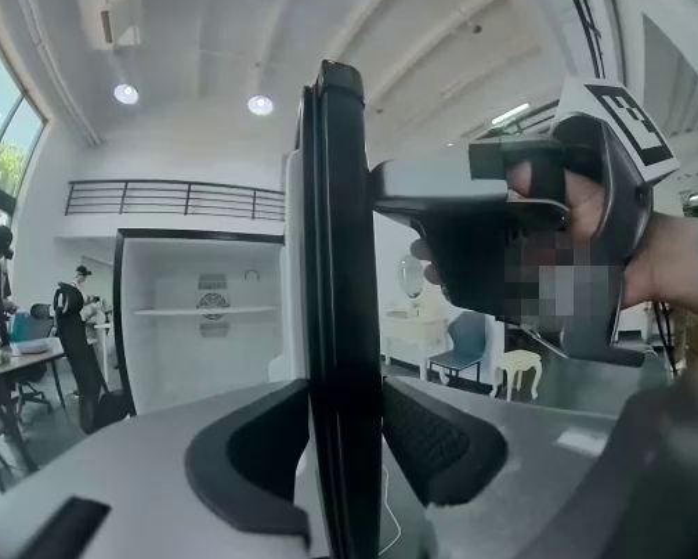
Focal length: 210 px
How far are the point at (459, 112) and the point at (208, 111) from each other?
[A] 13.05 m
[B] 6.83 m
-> B
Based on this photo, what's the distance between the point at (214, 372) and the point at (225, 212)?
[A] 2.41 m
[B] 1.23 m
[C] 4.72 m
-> C
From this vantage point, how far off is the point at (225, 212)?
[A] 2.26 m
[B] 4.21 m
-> B
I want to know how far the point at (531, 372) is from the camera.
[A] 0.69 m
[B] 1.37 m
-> B
